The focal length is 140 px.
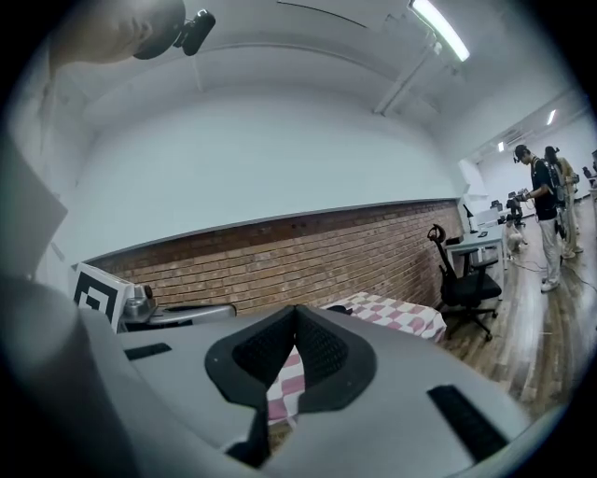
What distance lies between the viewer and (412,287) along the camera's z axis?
1.169 meters

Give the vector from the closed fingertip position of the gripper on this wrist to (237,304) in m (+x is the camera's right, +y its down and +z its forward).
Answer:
(-0.400, 0.398, 0.743)

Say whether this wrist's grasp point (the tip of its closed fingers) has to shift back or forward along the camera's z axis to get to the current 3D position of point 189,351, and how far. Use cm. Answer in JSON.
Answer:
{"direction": "back", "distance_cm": 6.6}

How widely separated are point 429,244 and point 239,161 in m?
2.133

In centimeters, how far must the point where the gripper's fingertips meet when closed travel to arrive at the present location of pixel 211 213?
88.2

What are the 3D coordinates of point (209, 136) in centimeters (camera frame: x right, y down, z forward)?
(-69.2, -78.5, 85.3)

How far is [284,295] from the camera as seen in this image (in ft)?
3.032

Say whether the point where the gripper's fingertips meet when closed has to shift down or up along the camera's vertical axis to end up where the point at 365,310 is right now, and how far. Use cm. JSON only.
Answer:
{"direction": "down", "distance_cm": 36.5}

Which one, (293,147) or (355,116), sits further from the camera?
(355,116)

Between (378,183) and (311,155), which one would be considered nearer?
(311,155)

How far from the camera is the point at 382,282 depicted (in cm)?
110.1

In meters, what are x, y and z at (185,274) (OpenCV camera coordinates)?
(-0.784, 0.254, 0.809)

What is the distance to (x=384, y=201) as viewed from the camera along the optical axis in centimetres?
109.8

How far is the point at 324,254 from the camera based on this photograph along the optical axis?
1038 millimetres

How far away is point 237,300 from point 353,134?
1.765 m

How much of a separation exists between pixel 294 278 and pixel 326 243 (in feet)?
1.183

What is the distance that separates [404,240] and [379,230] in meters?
0.358

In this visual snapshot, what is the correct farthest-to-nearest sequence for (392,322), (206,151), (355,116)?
1. (355,116)
2. (206,151)
3. (392,322)

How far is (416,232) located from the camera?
1.310 m

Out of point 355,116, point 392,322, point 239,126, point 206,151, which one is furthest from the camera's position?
point 355,116

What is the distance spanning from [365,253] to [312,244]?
47.4 centimetres

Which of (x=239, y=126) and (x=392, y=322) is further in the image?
(x=239, y=126)

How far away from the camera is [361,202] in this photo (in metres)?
1.035

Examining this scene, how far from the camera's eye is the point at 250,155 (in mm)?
901

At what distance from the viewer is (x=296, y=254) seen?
3.267 feet

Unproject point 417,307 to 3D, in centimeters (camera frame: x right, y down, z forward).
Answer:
(58.7, 34.6, 53.1)
